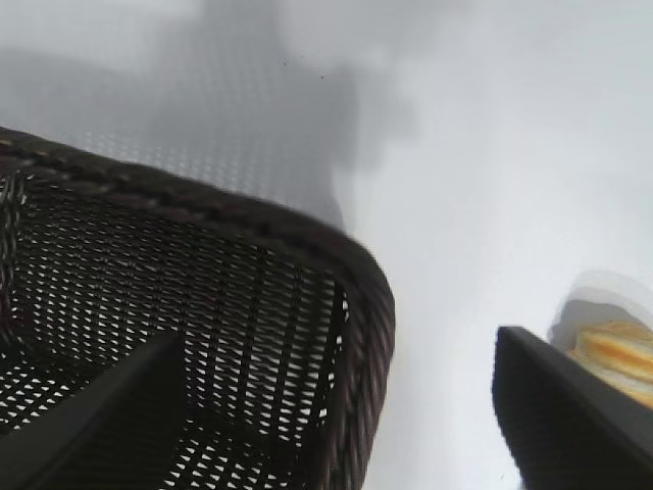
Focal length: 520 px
<question>The bread at (616, 351) is how far from the camera?
(A) 1198 millimetres (B) 572 millimetres (C) 273 millimetres (D) 2510 millimetres</question>
<answer>C</answer>
<question>Which lies at a shorter distance from the camera: the spot at (154, 75) or the spot at (552, 476)?
(A) the spot at (154, 75) (B) the spot at (552, 476)</question>
<answer>B</answer>
<question>Out of the spot at (107, 382) and the spot at (272, 42), which is closer in?
(A) the spot at (272, 42) (B) the spot at (107, 382)</question>
<answer>B</answer>
